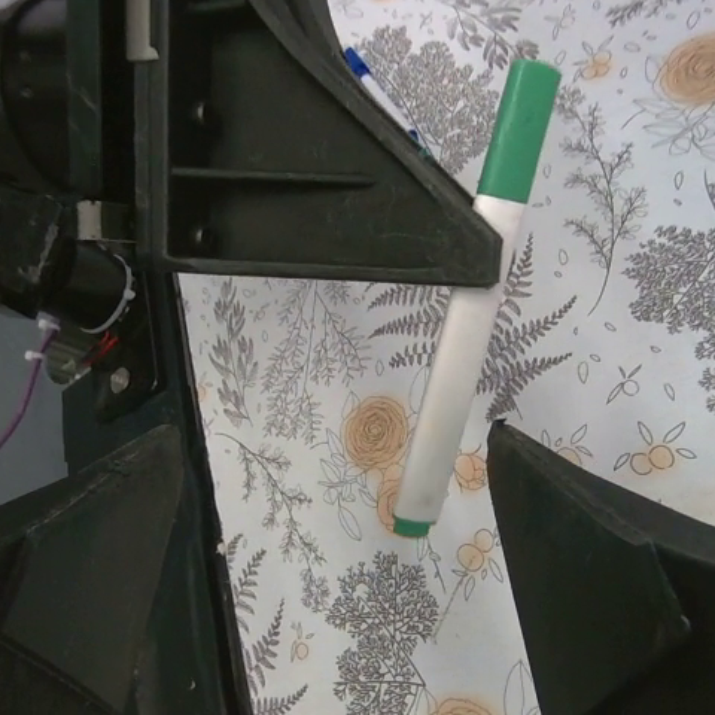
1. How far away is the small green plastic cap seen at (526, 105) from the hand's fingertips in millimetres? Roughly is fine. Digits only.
90
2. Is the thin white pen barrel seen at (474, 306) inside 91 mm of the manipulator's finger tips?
Yes
